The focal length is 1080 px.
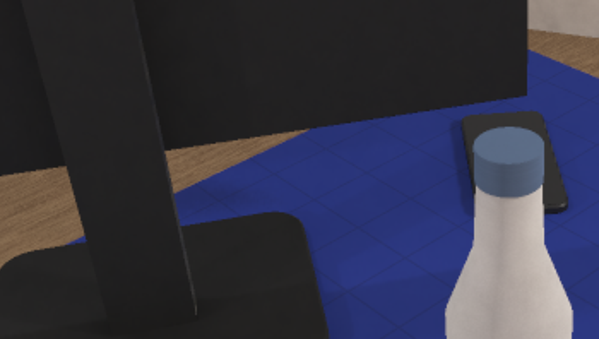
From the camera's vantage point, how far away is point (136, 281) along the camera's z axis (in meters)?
0.698

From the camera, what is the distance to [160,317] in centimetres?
71.5

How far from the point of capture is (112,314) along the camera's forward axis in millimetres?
708

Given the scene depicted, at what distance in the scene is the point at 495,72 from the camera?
0.682 metres

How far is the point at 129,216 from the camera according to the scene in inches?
26.44

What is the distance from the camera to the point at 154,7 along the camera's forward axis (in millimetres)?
632

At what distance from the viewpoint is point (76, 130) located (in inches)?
25.07
